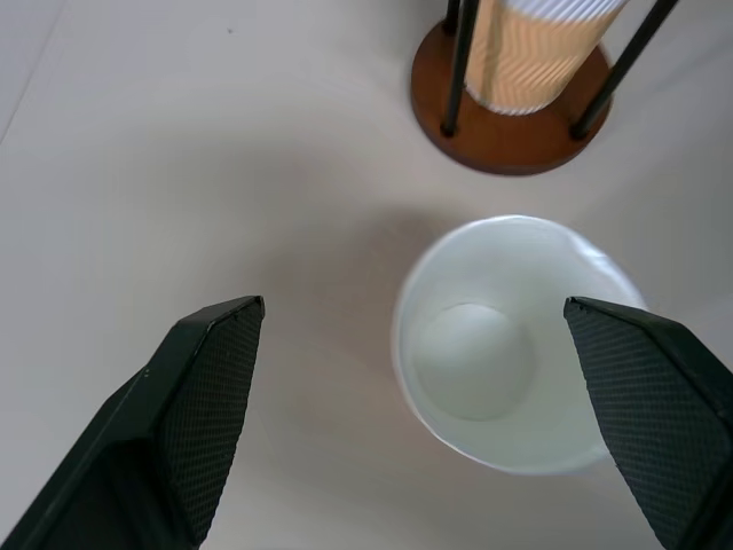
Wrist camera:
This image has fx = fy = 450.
Query: Under 10 inches from the camera, pixel (458, 53)? Return a boolean.
Result: True
Query: How far is pixel (517, 399) from where the picture was taken?
Result: About 8.0 inches
Query: between pixel (496, 30) and pixel (543, 100) which is further from camera
Result: Pixel (543, 100)
Query: Tell me how far it is between pixel (543, 100) and pixel (458, 53).
Result: About 2.4 inches
Query: If I'm looking through this camera, how far away is pixel (164, 487)?
Result: About 2.4 inches
